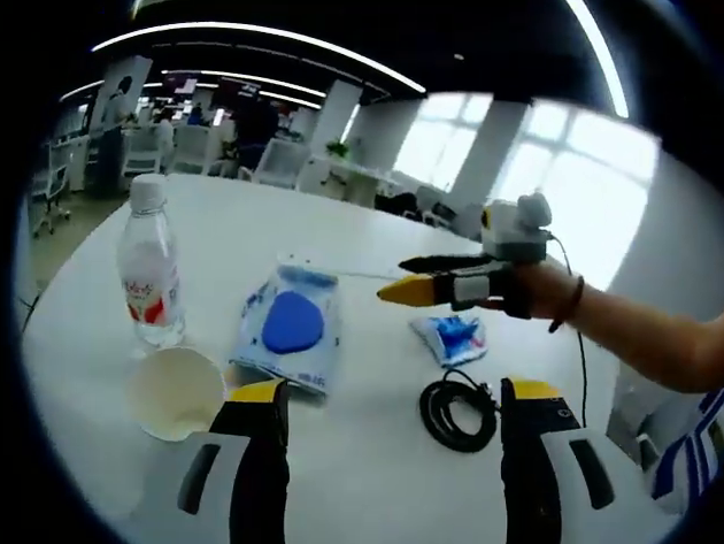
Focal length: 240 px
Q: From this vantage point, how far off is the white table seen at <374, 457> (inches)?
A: 7.1 inches
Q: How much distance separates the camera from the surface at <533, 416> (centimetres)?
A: 6.0 centimetres
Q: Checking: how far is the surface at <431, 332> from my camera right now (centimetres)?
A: 34.9 centimetres
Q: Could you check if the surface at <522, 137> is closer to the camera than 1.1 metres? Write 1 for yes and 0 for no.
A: 0
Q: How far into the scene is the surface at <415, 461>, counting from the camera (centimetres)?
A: 18.3 centimetres
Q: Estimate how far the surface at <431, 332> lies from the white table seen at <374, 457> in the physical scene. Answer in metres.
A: 0.211 metres
